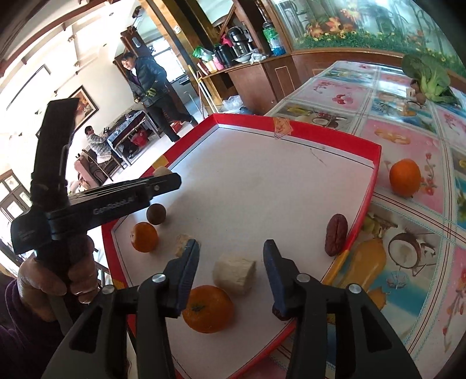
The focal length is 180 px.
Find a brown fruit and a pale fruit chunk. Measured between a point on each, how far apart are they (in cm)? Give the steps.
Brown fruit: at (156, 213), depth ≈ 18.5 cm
Pale fruit chunk: at (234, 273), depth ≈ 11.3 cm
Difference in the image plane ≈ 9.1 cm
Depth difference = 18.5 − 11.3 = 7.2 cm
Straight-line distance = √(difference in the image plane² + depth difference²) = √(9.1² + 7.2²) = 11.6 cm
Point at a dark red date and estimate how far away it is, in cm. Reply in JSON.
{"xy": [336, 238], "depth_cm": 10.6}
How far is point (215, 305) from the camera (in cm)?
9.5
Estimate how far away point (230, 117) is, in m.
0.266
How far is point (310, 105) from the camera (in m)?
0.255
